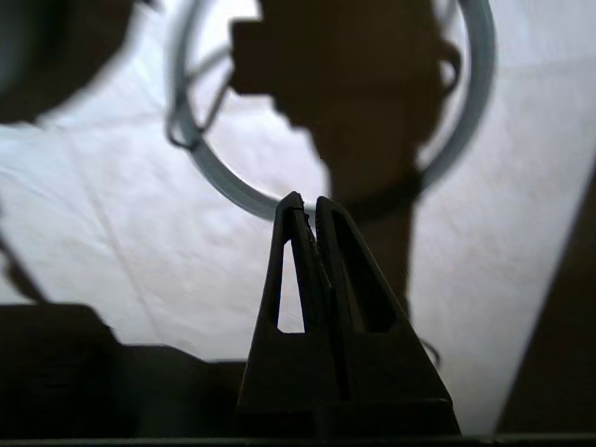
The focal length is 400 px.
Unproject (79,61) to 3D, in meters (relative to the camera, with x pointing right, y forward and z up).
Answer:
(-0.176, 0.311, 0.130)

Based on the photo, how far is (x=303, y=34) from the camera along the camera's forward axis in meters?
0.30

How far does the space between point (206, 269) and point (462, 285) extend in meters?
0.30

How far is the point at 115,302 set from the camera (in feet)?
1.53

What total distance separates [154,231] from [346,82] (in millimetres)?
241

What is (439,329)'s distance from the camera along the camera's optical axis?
517 mm

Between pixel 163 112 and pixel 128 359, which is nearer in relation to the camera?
pixel 163 112

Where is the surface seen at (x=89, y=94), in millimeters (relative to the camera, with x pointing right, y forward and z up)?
(-176, 327, 109)

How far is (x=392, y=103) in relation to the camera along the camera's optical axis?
339 millimetres

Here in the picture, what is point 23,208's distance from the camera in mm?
388

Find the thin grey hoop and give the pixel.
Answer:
(231,185)

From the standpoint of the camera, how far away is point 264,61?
0.32 metres

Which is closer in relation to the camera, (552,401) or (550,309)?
(550,309)

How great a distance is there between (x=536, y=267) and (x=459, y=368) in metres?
0.20

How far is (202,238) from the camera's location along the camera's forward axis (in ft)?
1.36

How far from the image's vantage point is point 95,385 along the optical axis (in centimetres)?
46.2

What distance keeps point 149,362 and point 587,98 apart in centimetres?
57.0

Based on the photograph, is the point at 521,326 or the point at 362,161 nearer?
the point at 362,161
